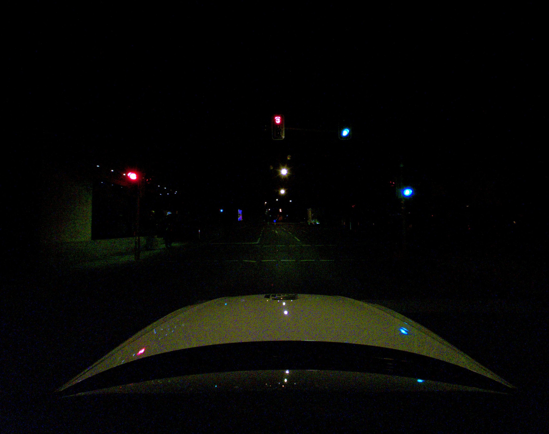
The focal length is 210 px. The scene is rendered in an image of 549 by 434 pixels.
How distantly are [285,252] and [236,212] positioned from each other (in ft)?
187

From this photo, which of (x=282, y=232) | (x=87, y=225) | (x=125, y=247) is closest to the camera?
(x=87, y=225)

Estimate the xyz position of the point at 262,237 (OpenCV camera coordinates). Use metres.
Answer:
(-1.24, 1.67, 15.84)

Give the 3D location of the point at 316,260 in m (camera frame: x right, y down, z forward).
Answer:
(1.35, 1.56, 7.23)

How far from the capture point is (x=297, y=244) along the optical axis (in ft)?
39.2

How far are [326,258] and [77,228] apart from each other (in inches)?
337

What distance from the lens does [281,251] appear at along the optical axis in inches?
373

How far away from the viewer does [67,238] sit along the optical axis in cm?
652

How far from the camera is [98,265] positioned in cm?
649

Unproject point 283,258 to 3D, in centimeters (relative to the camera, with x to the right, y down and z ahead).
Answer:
(19, 158, 763)

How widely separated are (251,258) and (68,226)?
19.4ft

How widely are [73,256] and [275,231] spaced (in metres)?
16.7

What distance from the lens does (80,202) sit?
22.7 ft

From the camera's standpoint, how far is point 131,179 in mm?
8458

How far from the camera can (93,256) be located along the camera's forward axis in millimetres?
7367

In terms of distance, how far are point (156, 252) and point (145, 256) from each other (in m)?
0.93

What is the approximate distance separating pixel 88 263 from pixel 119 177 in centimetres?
345

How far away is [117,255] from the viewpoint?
8.25 m

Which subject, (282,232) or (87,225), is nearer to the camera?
(87,225)

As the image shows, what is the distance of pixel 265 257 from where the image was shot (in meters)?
7.86

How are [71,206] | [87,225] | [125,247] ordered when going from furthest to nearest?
[125,247] > [87,225] > [71,206]

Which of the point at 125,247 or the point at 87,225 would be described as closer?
the point at 87,225
